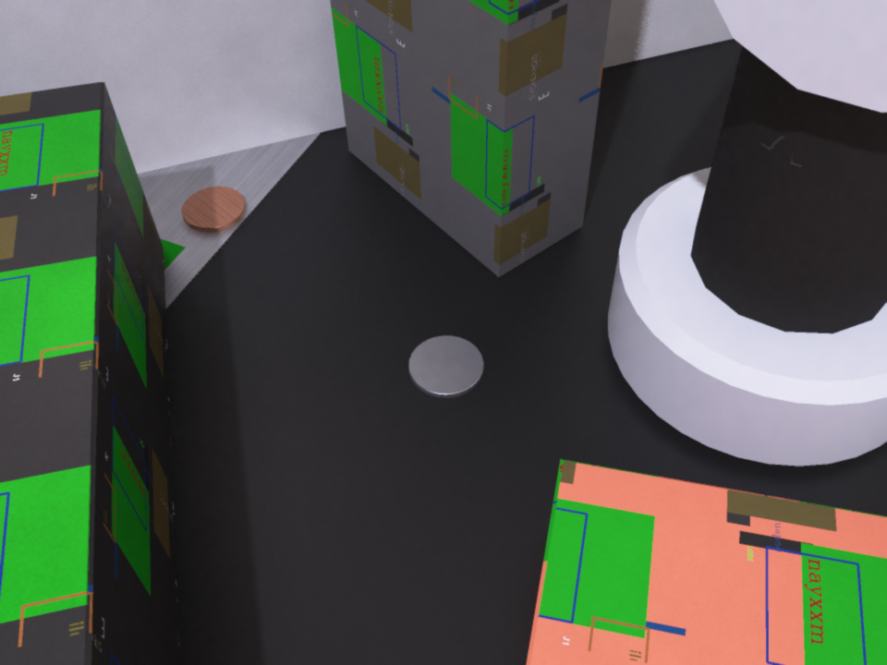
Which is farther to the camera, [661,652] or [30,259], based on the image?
[30,259]

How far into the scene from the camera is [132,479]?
19.8 centimetres

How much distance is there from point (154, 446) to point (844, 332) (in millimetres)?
174

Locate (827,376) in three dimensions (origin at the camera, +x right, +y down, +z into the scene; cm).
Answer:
(9.1, 1.0, 21.8)

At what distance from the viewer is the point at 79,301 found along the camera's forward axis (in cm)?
19.7

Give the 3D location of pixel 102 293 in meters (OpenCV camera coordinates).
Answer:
(-0.075, -0.009, 0.202)

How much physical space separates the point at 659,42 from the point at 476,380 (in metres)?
0.181

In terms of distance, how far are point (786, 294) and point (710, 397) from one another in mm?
32

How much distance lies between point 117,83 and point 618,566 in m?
0.221

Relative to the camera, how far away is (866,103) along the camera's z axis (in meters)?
0.165

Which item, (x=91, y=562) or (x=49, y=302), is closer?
(x=91, y=562)

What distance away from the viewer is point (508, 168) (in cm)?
25.7

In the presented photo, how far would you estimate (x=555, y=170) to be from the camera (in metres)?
0.272

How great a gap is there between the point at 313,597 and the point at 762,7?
0.530 feet

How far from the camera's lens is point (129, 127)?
312 mm

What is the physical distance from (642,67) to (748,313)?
6.56 inches

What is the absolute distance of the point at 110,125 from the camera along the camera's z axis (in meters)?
0.248

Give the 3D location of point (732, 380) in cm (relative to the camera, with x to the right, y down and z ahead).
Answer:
(7.0, 1.2, 22.1)

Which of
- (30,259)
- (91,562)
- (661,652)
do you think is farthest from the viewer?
(30,259)

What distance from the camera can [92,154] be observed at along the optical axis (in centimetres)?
22.9

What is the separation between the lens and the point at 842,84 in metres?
0.164

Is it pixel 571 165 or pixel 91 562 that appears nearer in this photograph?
pixel 91 562

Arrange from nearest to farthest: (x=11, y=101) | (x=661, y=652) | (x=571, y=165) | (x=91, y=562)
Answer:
(x=91, y=562) < (x=661, y=652) < (x=11, y=101) < (x=571, y=165)
